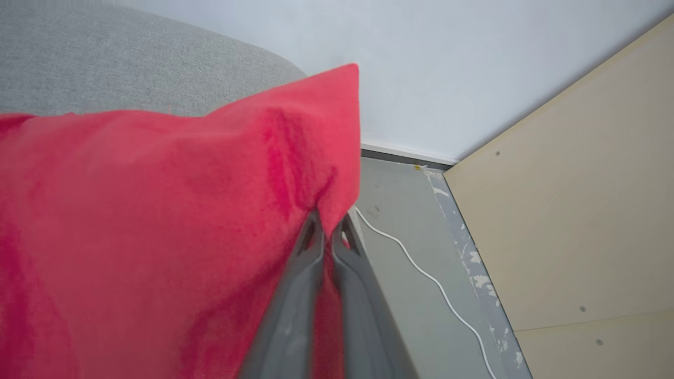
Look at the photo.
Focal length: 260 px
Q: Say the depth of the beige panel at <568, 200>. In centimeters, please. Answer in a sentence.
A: That's 62.0 centimeters.
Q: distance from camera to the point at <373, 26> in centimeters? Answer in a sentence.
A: The camera is 46.0 centimeters from the point at <373, 26>.
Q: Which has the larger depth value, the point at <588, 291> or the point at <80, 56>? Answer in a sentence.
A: The point at <588, 291> sits farther back.
